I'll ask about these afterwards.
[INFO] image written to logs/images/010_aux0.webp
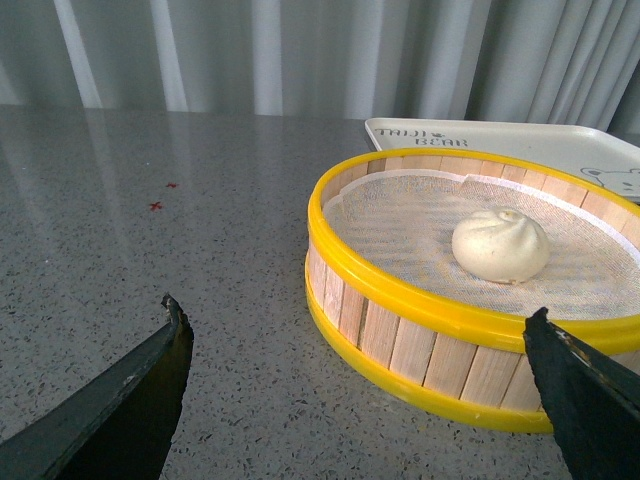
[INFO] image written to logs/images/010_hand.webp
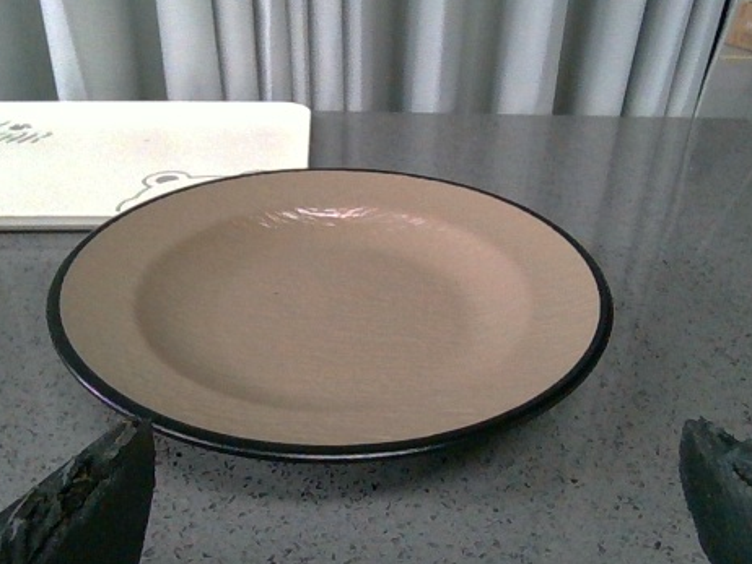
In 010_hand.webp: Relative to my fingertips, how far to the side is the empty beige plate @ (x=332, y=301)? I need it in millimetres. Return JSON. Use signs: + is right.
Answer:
{"right_mm": -17}
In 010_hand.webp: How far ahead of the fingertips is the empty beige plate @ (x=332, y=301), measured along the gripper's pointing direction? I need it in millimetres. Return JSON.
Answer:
{"value_mm": 194}
